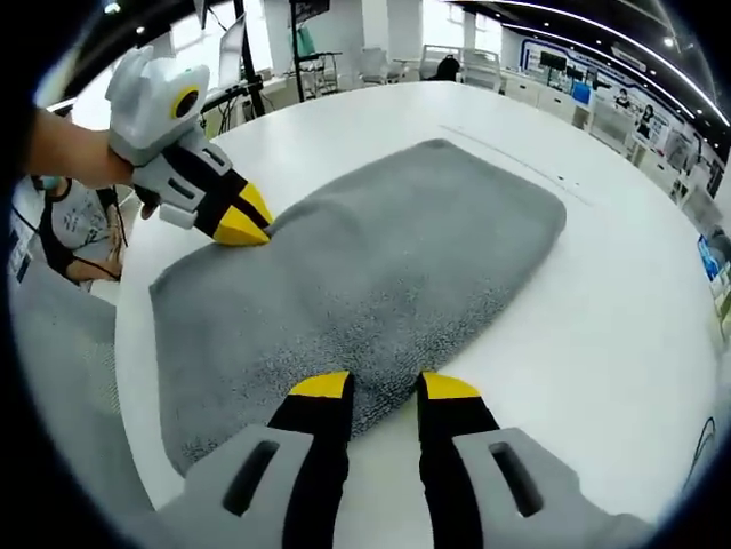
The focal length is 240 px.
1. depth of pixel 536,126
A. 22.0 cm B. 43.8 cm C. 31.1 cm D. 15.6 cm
B.
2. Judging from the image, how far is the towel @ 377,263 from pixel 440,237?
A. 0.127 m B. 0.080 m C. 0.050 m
C.
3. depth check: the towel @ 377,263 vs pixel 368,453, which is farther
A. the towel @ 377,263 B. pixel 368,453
A.
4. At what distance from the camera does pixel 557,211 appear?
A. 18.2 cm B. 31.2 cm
A.
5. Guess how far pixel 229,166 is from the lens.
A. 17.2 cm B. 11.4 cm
A.
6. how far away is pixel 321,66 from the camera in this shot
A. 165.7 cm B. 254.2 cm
A.
